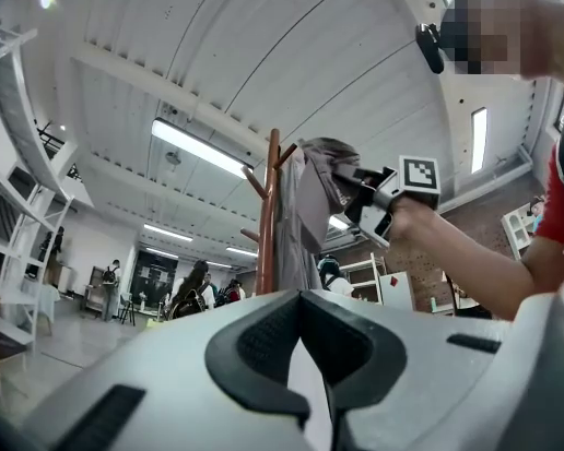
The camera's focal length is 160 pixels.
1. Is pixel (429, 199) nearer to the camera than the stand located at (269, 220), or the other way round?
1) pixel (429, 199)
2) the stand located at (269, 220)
1) pixel (429, 199)
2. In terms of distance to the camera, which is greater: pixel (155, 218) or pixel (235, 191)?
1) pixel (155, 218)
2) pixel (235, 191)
1) pixel (155, 218)
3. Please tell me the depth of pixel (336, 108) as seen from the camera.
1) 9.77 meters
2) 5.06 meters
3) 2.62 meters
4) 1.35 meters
4) 1.35 meters
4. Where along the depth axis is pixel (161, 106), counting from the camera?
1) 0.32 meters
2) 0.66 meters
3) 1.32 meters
3) 1.32 meters
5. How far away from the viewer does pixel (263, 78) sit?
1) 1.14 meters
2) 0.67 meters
1) 1.14 meters
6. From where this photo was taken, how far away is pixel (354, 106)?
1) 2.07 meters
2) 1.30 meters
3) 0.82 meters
2) 1.30 meters
